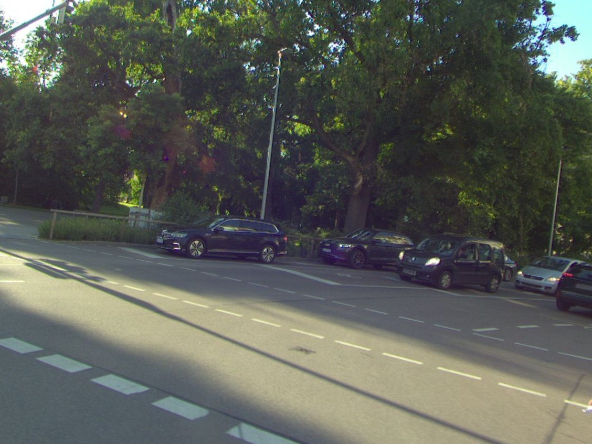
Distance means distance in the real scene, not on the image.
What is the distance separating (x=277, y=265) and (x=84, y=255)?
713cm

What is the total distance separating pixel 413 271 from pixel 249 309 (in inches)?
386

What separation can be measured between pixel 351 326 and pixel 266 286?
3705 millimetres

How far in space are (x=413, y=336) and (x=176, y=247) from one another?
9144 millimetres

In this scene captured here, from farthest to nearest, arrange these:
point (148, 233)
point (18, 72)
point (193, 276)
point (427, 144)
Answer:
1. point (18, 72)
2. point (427, 144)
3. point (148, 233)
4. point (193, 276)

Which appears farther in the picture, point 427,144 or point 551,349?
point 427,144

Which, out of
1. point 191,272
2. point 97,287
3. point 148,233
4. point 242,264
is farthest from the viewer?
point 148,233

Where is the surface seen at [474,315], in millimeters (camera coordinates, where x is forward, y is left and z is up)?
(12781, -4191, -2138)

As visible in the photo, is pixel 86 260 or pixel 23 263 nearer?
pixel 23 263

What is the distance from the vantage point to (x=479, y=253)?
18.4 metres

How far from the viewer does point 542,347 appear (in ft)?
32.1

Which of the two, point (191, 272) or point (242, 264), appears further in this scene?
point (242, 264)

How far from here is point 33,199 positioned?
160 ft

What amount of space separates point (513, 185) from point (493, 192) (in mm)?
1311

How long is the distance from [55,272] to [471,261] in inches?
529

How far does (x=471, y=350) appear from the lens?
8350 millimetres

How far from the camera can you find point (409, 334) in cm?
884

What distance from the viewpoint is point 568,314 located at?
53.1 ft

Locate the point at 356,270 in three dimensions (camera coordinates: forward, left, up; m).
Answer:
(20.32, -2.27, -1.80)

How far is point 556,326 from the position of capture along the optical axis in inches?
517

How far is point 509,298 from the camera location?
18.0 m

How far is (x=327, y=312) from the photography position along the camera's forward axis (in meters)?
9.79

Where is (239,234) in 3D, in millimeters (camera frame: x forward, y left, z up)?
(17113, 1901, -403)
